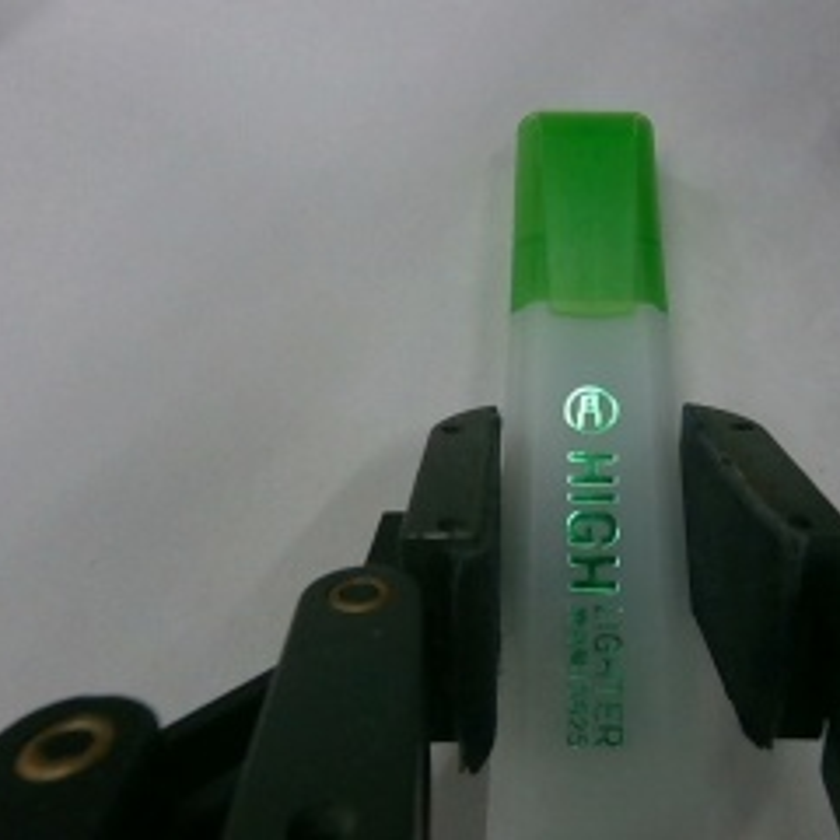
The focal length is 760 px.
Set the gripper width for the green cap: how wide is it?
0.019 m
